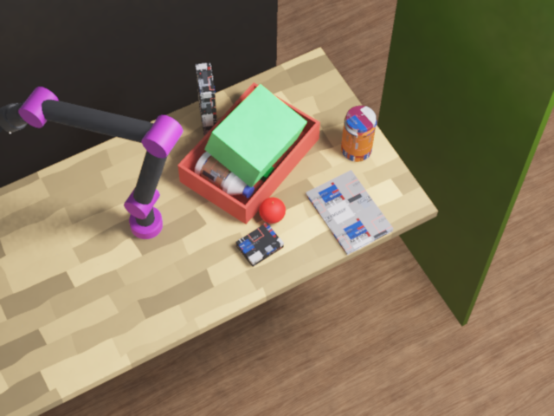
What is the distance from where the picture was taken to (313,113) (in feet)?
9.068

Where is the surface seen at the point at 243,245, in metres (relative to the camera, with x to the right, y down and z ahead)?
(-0.077, 0.087, 2.549)

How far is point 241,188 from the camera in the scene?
102.20 inches

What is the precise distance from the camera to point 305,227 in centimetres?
260.3

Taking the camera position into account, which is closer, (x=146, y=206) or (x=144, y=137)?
(x=144, y=137)

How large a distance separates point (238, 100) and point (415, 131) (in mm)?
679

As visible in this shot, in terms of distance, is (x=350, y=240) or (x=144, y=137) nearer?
(x=144, y=137)

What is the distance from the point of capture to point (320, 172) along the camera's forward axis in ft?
8.786

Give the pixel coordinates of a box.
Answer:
(260, 244)

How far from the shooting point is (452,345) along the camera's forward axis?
3.462 metres

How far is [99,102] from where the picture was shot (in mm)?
3001

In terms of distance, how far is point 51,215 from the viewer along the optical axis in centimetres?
261.1

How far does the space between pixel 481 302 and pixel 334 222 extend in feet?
3.633

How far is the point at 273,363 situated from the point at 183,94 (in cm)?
88.7

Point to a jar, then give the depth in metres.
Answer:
(358, 133), 2.587 metres

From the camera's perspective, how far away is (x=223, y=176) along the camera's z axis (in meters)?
2.591

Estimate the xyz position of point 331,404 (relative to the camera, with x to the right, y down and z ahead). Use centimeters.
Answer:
(16.5, 59.9, 336.2)

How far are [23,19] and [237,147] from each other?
1.956ft

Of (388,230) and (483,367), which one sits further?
(483,367)
